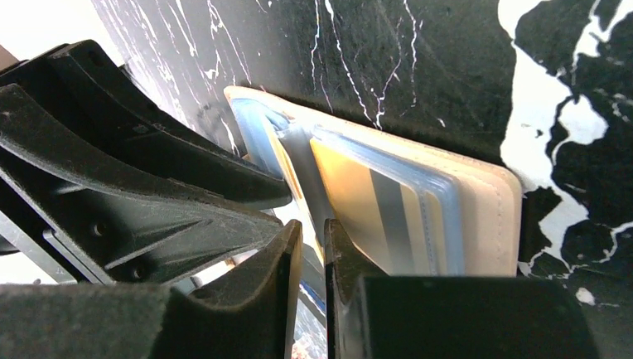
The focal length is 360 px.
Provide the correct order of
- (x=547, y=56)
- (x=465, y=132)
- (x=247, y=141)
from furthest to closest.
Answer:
(x=247, y=141) → (x=465, y=132) → (x=547, y=56)

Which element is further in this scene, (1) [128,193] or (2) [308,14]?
(1) [128,193]

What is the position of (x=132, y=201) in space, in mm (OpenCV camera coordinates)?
(-77, 9, 153)

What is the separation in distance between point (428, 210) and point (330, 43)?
5.6 centimetres

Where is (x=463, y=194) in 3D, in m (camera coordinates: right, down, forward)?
(0.036, 0.004, 0.087)

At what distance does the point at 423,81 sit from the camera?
0.085m

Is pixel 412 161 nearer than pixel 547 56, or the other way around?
pixel 547 56

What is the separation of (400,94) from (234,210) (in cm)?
9.5

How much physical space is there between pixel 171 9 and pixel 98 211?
129 millimetres

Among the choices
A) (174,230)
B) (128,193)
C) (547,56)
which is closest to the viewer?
(547,56)

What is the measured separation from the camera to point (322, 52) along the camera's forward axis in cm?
11.2

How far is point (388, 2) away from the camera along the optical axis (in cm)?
8.1

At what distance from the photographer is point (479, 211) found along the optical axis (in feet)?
0.283

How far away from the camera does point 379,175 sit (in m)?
0.109

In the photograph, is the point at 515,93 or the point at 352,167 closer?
the point at 515,93

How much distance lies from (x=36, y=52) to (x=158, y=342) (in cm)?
62.0

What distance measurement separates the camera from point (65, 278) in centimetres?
16.4

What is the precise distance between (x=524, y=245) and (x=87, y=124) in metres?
0.184

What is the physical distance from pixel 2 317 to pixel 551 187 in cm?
8.6

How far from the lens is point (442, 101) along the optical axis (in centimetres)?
8.3

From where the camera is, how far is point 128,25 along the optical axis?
1.161 ft

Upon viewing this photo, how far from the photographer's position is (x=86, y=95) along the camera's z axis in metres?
0.166

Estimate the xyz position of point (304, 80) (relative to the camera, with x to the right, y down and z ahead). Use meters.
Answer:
(-0.004, -0.036, 0.131)
